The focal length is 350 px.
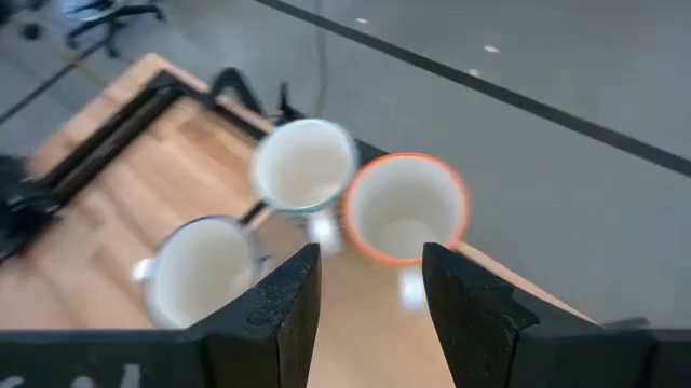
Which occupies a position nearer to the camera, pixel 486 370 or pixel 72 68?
pixel 486 370

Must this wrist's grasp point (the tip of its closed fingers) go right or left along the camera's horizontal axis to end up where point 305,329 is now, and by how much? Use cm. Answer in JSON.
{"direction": "left", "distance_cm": 1.9}

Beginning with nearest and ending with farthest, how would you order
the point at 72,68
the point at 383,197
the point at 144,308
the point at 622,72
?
the point at 383,197, the point at 144,308, the point at 622,72, the point at 72,68

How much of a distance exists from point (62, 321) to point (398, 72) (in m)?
1.572

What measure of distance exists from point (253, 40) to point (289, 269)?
2194 millimetres

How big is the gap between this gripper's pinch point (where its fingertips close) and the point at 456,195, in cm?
15.5

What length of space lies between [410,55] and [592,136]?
34.38 inches

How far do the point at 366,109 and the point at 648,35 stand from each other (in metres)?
1.268

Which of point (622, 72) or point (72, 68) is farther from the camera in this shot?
point (72, 68)

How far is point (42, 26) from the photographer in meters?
2.509

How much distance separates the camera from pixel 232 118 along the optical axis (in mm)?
646

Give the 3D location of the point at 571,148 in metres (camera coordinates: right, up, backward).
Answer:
(0.906, 0.187, -1.355)

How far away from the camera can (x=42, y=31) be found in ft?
8.129

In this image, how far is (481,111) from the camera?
150.5 cm

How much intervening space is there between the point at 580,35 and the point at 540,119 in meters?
0.526

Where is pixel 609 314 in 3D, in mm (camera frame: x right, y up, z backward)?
(839, -369, -1076)

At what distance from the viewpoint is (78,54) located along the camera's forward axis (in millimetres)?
2272

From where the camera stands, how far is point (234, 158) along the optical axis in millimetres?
615

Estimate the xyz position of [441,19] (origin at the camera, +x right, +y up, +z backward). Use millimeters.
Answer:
(522, 914, -1799)

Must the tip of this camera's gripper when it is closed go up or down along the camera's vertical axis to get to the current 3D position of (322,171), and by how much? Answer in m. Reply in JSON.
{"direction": "up", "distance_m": 0.039}

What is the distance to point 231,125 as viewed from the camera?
2.140 ft

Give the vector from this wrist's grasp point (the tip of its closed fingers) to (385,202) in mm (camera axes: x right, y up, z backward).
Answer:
(27, 13, -182)

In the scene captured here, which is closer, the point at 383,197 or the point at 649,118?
the point at 383,197

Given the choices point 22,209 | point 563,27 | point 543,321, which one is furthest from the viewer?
point 563,27

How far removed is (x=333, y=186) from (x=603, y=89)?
5.453ft

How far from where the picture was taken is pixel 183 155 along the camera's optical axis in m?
0.640

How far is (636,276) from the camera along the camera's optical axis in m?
1.114
